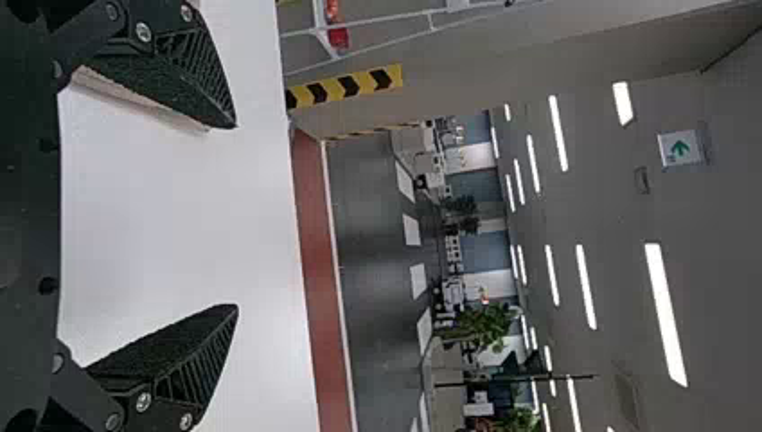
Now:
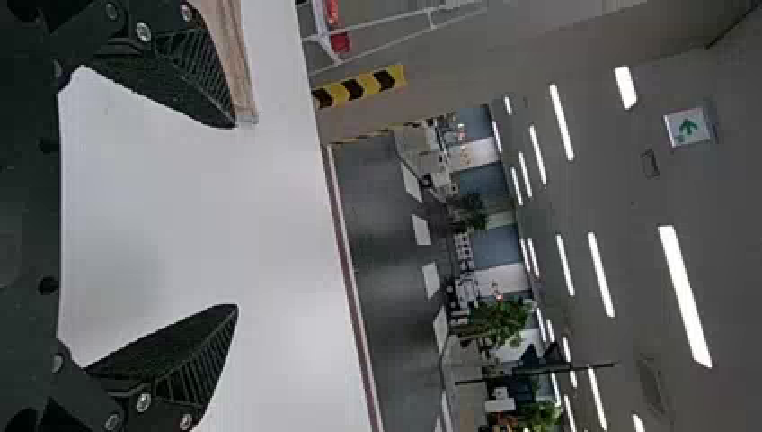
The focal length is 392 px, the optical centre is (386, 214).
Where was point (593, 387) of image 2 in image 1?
[572, 398]
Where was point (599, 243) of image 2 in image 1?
[586, 256]
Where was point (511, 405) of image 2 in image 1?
[490, 410]
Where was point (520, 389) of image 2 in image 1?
[499, 395]
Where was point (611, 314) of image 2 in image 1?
[594, 326]
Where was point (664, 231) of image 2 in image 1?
[650, 248]
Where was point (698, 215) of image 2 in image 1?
[684, 235]
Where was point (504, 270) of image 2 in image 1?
[492, 275]
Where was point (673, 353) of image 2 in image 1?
[650, 370]
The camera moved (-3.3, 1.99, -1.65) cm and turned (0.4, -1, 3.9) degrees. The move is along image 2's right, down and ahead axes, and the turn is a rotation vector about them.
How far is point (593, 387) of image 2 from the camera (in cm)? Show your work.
In image 1: (572, 398)
Lens distortion: small
With the camera's turn undone = (572, 398) rotated by (-0.4, 1, -3.9) degrees = (593, 389)
Parallax in y = 389 − 387 = 2 px, too small to triangulate
Depth by eye ≈ 776.7 cm
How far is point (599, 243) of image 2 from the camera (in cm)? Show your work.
In image 1: (586, 256)
Lens distortion: small
With the camera's turn undone = (586, 256) rotated by (-0.4, 1, -3.9) degrees = (597, 245)
Parallax in x = 597 − 599 = -2 px, too small to triangulate
Depth by eye ≈ 570.8 cm
